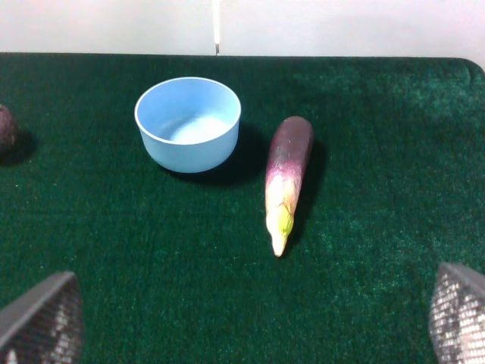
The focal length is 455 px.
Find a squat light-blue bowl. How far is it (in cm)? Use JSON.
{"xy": [188, 122], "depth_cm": 54.7}
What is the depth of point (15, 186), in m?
0.491
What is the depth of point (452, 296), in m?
0.103
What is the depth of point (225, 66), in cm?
63.6
